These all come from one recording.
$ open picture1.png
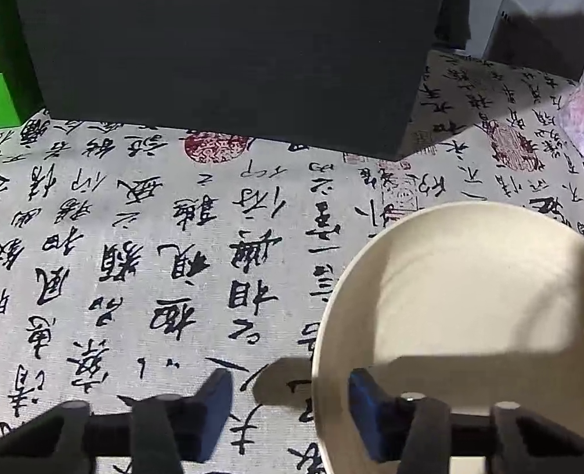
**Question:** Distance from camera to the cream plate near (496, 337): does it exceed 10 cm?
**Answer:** yes

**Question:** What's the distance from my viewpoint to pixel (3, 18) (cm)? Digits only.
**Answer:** 23.0

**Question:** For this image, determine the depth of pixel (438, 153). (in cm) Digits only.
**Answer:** 28.3

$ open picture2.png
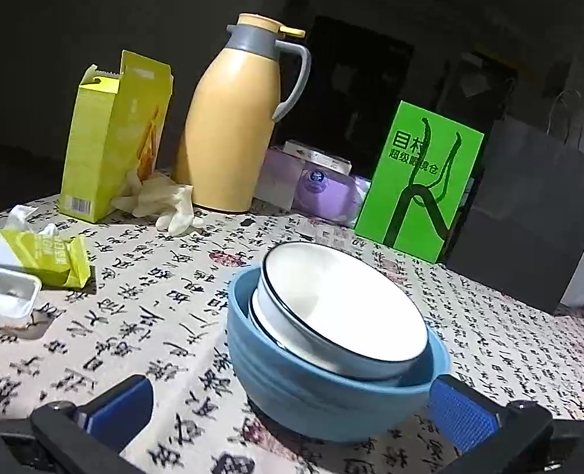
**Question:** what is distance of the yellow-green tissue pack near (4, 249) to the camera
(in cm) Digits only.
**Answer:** 30.0

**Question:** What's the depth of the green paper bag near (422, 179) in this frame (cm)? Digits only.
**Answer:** 81.2

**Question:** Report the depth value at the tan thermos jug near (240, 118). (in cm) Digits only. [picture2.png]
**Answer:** 64.9

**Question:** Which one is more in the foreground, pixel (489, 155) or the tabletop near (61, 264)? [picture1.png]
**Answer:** tabletop near (61, 264)

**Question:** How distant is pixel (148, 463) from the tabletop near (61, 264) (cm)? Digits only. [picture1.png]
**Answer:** 18.2

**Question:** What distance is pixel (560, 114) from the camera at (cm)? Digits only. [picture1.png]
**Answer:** 33.4

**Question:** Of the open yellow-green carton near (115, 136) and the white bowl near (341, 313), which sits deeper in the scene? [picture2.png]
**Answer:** open yellow-green carton

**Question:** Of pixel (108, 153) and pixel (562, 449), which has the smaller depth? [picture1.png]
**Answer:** pixel (562, 449)

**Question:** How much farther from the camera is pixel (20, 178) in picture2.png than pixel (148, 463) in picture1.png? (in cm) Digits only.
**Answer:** 221.1

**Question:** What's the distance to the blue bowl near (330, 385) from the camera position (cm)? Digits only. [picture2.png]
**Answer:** 21.2

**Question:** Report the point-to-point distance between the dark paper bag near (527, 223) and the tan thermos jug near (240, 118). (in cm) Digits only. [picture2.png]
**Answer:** 58.3

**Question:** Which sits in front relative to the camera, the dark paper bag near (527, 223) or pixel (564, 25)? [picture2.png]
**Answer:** dark paper bag near (527, 223)

